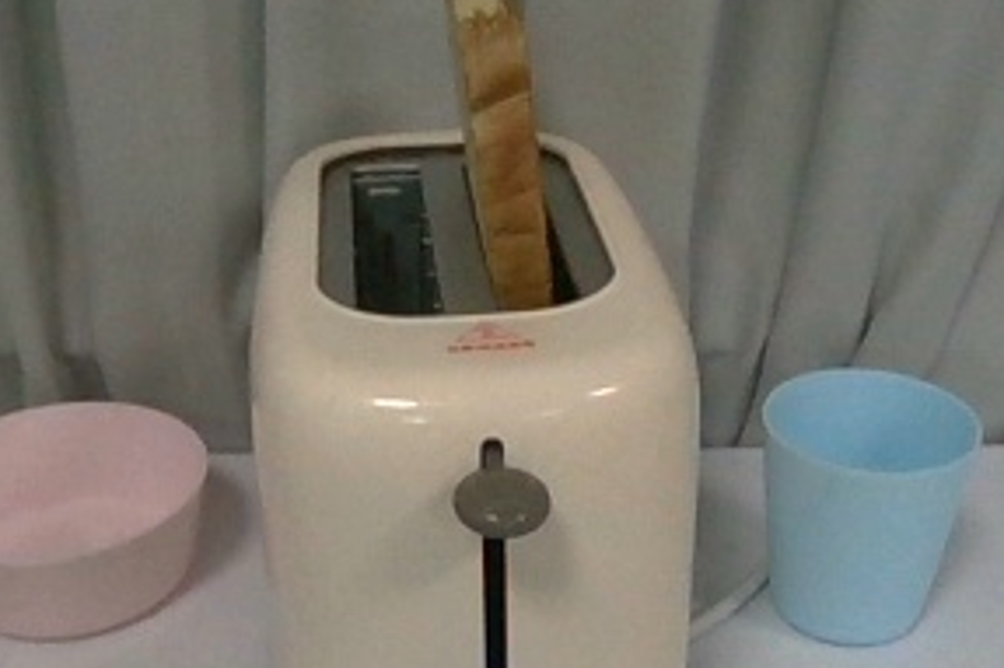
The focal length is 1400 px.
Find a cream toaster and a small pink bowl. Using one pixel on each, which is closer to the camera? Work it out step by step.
Cream toaster: pixel (477, 473), depth ~ 35.3 cm
Small pink bowl: pixel (57, 512), depth ~ 59.1 cm
Depths: 35.3 < 59.1
Closer to the camera: cream toaster
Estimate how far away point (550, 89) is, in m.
0.517
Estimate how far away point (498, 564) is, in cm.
37.1
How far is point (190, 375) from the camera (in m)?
0.598
